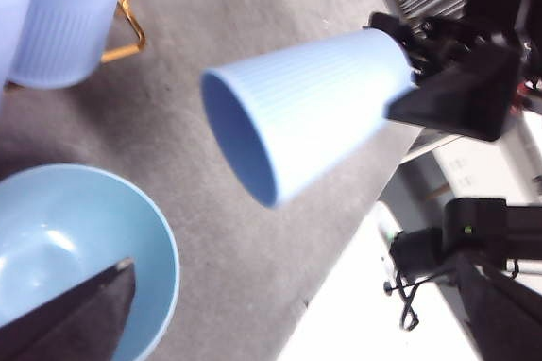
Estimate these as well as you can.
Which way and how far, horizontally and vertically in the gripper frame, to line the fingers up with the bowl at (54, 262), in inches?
Left 5.9 inches / down 3.1 inches.
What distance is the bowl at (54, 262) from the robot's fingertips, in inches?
About 8.3 inches.
